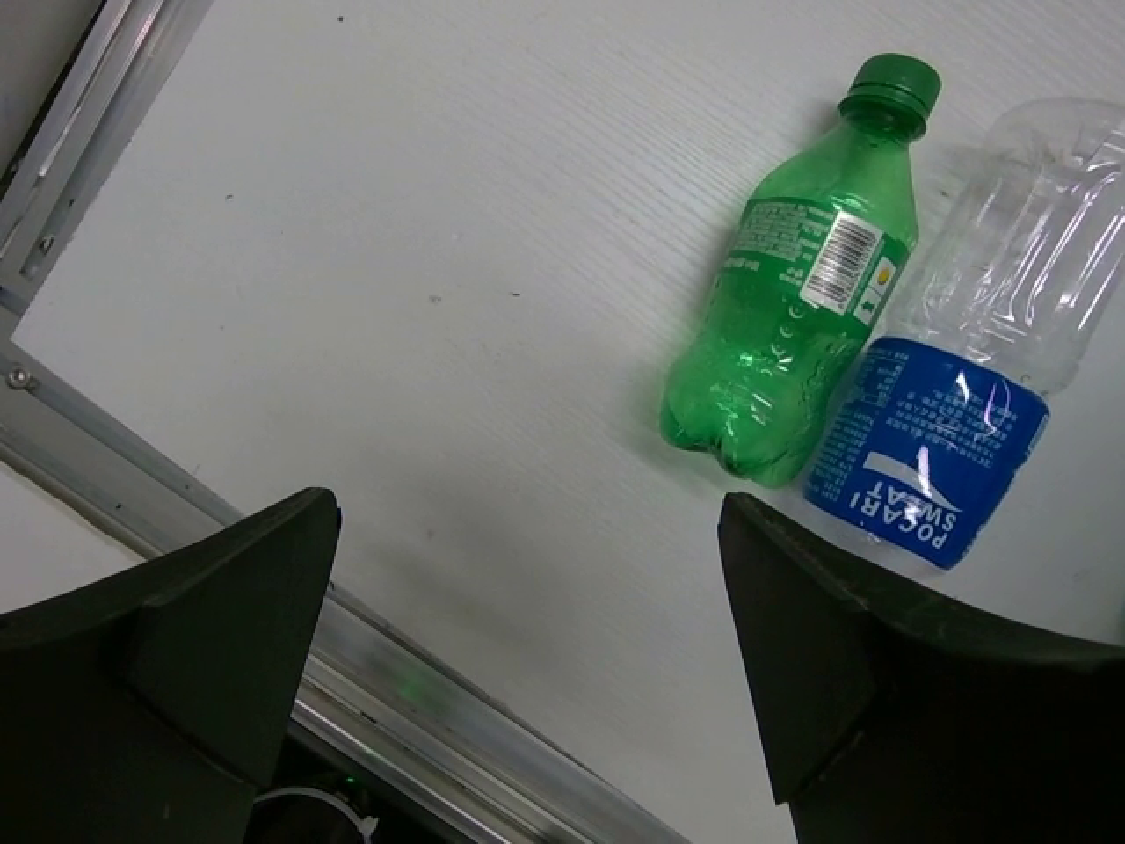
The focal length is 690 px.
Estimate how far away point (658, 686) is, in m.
0.313
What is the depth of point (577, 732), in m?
0.319
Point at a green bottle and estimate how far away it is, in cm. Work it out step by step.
Position in the image: (827, 238)
Opposite edges: (716, 456), (913, 59)
Apparent size = sqrt((913 - 716)**2 + (456 - 59)**2) = 443 px
True size ~ 15.4 cm
Depth = focal length * true size / apparent size = 690 * 15.4 / 443 = 24.0 cm
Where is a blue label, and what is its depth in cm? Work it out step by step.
Position in the image: (927, 443)
Opposite edges: (883, 537), (967, 363)
Apparent size = sqrt((967 - 883)**2 + (537 - 363)**2) = 193 px
True size ~ 6.7 cm
Depth = focal length * true size / apparent size = 690 * 6.7 / 193 = 24.0 cm
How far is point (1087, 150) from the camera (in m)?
0.241
